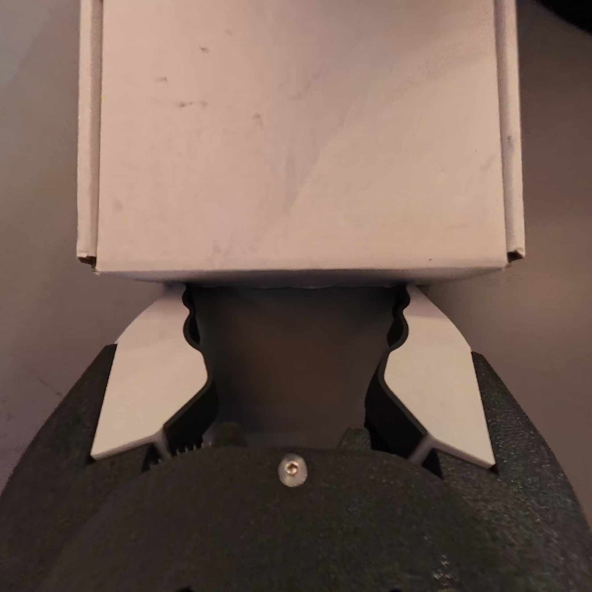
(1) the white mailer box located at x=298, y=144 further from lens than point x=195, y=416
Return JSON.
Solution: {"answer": true}
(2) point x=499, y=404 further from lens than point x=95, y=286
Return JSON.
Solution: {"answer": false}
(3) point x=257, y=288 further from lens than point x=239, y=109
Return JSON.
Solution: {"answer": true}
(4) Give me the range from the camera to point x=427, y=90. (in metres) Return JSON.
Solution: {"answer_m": 0.088}
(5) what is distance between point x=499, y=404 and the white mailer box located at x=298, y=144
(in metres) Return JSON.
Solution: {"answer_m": 0.101}
